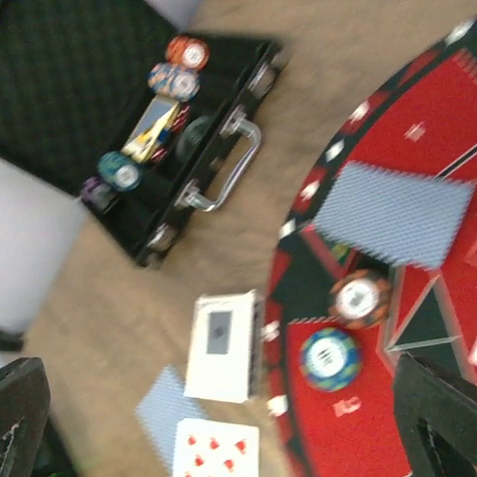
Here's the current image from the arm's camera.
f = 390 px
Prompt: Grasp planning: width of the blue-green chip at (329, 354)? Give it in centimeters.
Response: 4.2 cm

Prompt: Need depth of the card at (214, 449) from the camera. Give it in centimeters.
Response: 33.4 cm

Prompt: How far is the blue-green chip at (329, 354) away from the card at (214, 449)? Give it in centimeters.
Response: 13.8 cm

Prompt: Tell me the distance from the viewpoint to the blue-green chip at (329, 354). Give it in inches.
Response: 11.1 in

